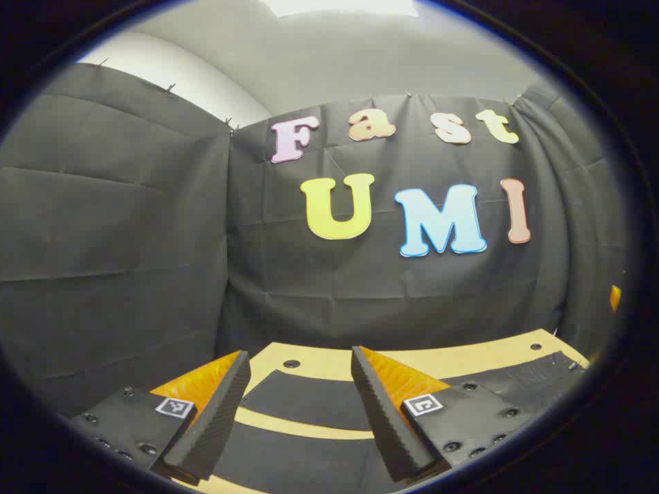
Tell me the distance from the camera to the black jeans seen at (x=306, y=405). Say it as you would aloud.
Forty-two centimetres

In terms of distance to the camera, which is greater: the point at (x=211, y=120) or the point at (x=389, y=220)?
The point at (x=211, y=120)

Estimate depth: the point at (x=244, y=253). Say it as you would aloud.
One hundred twenty-three centimetres

